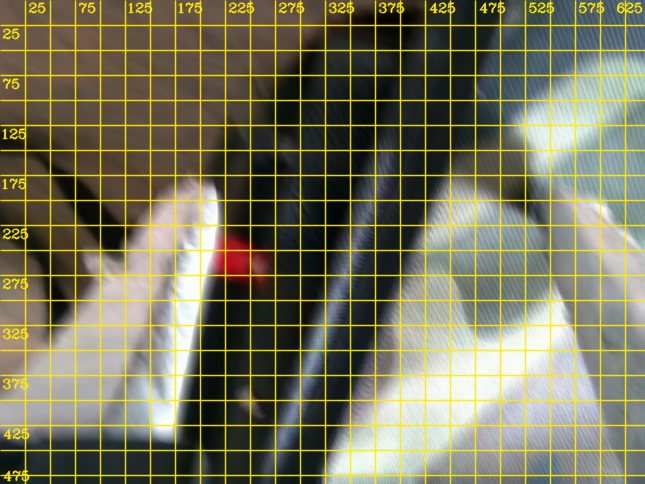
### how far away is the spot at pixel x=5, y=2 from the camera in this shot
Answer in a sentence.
The distance between the lens and the spot at pixel x=5, y=2 is 31.6 centimeters.

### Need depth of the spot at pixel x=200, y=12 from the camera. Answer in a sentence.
Measured from the camera, the spot at pixel x=200, y=12 is 30.4 centimeters away.

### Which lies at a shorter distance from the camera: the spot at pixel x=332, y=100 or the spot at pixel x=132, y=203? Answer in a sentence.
When the spot at pixel x=332, y=100 and the spot at pixel x=132, y=203 are compared by distance to the camera, the closer is the spot at pixel x=332, y=100.

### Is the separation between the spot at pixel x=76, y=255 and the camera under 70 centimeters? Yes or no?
Yes

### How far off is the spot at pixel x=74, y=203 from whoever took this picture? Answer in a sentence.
In camera coordinates, the spot at pixel x=74, y=203 has a depth of 33.6 centimeters.

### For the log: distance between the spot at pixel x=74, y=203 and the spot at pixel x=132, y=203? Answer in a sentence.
The distance of the spot at pixel x=74, y=203 from the spot at pixel x=132, y=203 is about 3.9 centimeters.

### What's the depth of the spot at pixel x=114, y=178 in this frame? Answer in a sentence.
The scene depth at the spot at pixel x=114, y=178 is 33.2 centimeters.

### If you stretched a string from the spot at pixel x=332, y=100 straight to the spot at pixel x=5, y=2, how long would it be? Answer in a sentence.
The straight-line distance between the spot at pixel x=332, y=100 and the spot at pixel x=5, y=2 is 29.0 centimeters.

